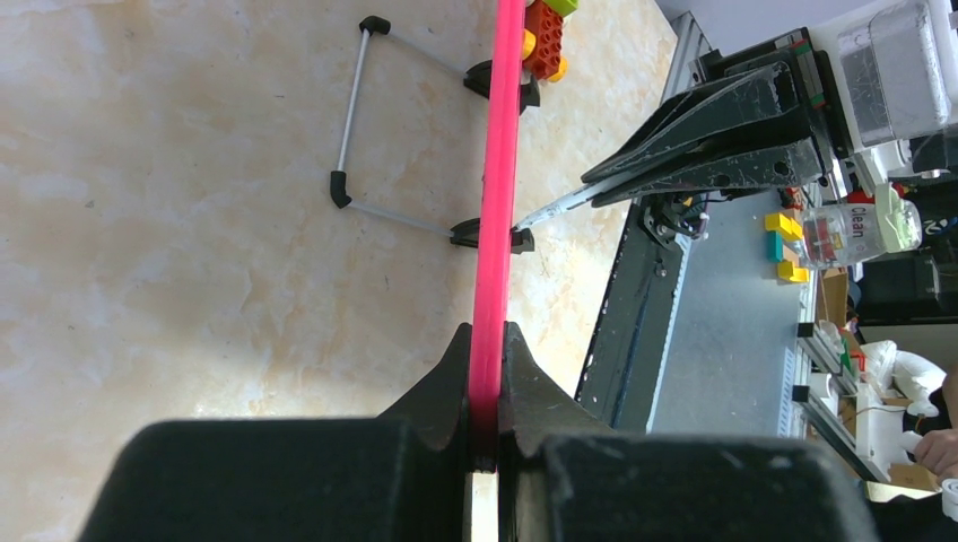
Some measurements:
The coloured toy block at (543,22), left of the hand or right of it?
Hmm, right.
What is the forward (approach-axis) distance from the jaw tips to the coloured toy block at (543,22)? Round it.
That'd be 16 inches.
